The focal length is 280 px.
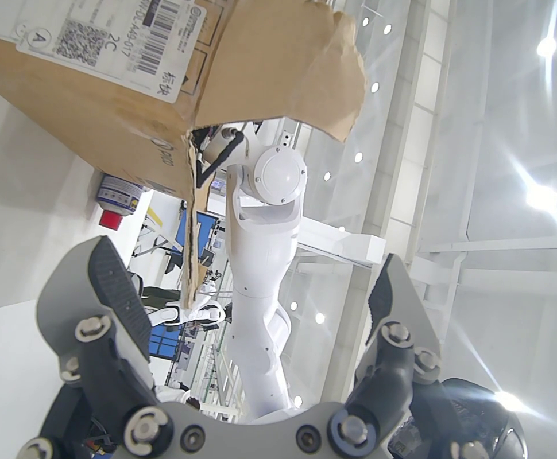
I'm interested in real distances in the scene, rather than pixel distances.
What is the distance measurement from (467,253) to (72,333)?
5743mm

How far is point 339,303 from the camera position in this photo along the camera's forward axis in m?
6.12

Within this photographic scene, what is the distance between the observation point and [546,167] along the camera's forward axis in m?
3.93

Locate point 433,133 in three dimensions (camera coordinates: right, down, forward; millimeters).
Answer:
(3113, -1938, 5845)

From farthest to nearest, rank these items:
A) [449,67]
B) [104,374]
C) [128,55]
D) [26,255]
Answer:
[449,67] → [26,255] → [128,55] → [104,374]

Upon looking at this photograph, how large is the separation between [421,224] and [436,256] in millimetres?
725

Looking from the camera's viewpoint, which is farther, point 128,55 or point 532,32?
point 532,32

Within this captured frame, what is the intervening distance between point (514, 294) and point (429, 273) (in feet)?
4.69

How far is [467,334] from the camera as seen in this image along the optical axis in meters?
4.47

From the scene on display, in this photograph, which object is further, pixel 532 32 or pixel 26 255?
pixel 532 32

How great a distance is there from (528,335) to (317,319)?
3674 mm

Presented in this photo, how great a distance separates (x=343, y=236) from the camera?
600.4cm

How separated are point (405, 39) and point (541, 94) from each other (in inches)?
124.21

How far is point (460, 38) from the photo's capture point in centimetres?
548.9

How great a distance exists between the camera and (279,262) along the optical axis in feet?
1.49

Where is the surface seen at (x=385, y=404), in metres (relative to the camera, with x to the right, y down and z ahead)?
(0.027, 0.044, 0.067)

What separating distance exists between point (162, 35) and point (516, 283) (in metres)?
5.23

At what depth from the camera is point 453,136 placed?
5403mm

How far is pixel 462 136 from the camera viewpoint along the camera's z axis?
5230 mm

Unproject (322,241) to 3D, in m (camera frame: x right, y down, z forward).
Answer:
(0.930, 0.256, 5.925)

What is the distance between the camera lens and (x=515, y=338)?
379.9 centimetres

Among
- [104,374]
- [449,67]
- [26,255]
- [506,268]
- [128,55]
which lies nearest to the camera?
[104,374]

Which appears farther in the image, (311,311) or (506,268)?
(311,311)
